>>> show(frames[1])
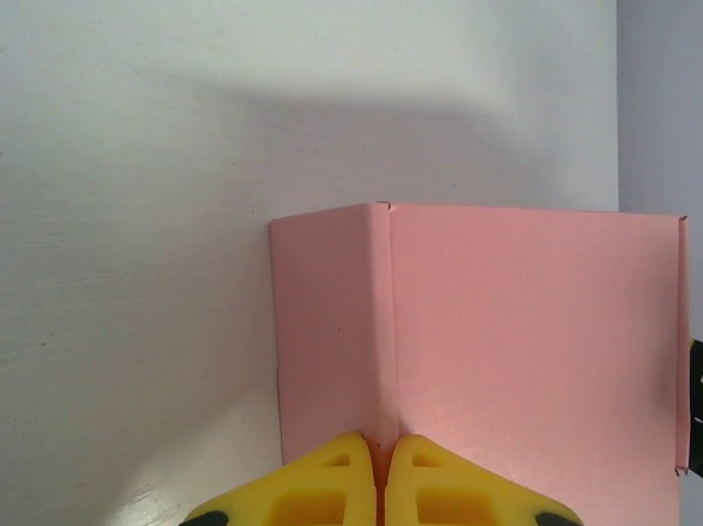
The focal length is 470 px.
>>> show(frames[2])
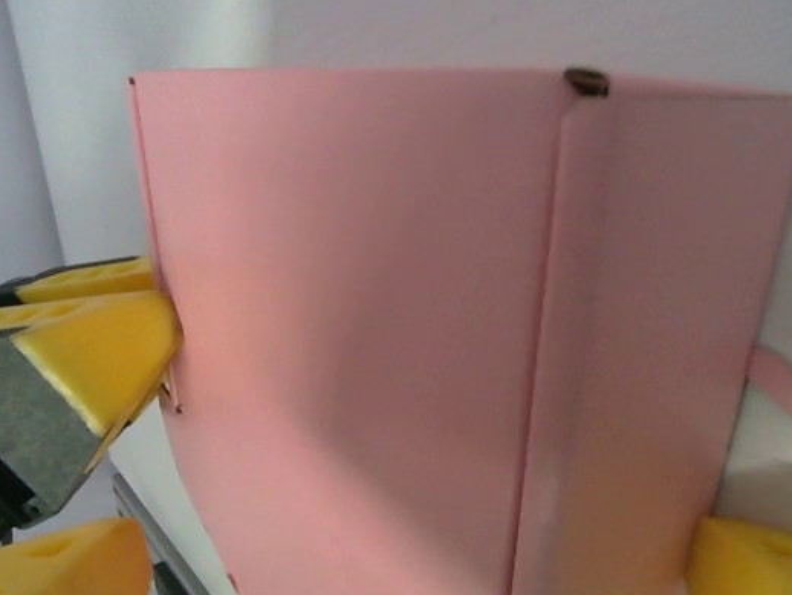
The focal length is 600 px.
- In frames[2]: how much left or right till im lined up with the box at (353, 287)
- Left: 1.0cm
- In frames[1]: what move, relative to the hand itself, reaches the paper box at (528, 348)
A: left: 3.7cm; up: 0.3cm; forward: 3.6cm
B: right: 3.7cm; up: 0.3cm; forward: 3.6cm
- B
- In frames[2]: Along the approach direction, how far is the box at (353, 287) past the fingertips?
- 1.2cm
